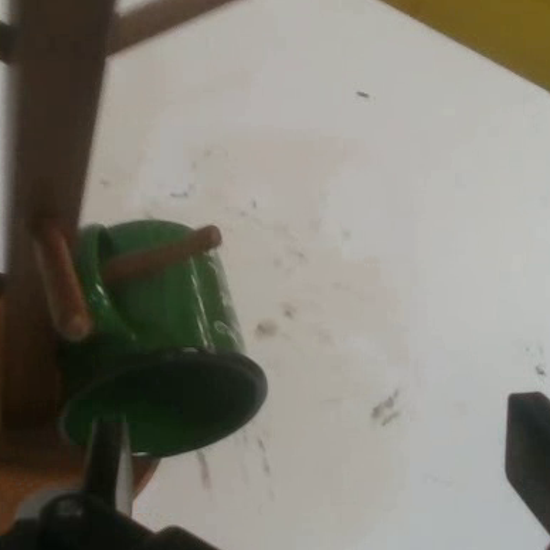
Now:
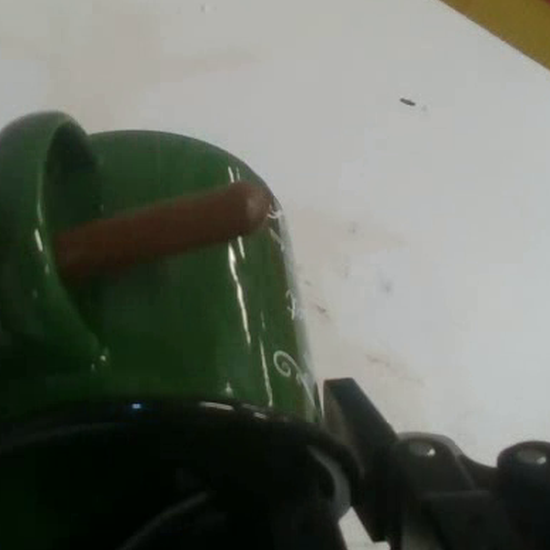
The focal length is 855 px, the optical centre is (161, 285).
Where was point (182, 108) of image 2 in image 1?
[203, 120]
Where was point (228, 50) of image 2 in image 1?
[235, 71]
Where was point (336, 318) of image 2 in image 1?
[315, 260]
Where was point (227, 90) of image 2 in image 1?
[235, 102]
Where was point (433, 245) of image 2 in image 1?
[385, 203]
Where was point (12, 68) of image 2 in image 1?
hidden
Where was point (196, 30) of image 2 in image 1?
[210, 58]
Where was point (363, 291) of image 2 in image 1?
[334, 240]
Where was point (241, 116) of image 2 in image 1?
[246, 122]
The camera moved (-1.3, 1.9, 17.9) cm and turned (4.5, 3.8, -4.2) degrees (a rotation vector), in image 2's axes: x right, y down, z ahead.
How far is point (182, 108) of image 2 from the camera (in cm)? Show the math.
Same point in image 1: (203, 120)
Lens distortion: small
With the camera's turn undone = (203, 120) rotated by (-4.5, -3.8, 4.2) degrees = (155, 190)
Disparity in y = 190 - 108 = 82 px
Pixels from centre = 190 - 285 = -95 px
Depth = (focal length * move down - pixels from centre * move ahead) / disparity = (855 * 1.9 - (-95) * 17.9) / 82 = (1624.5 - (-1700.5)) / 82 = 3325 / 82 = 40.5 cm
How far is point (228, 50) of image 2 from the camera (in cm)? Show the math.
Same point in image 1: (235, 71)
Lens distortion: small
With the camera's turn undone = (235, 71) rotated by (-4.5, -3.8, 4.2) degrees = (190, 146)
Disparity in y = 146 - 50 = 96 px
Pixels from centre = 146 - 285 = -139 px
Depth = (focal length * move down - pixels from centre * move ahead) / disparity = (855 * 1.9 - (-139) * 17.9) / 96 = (1624.5 - (-2488.1)) / 96 = 4112.6 / 96 = 42.8 cm
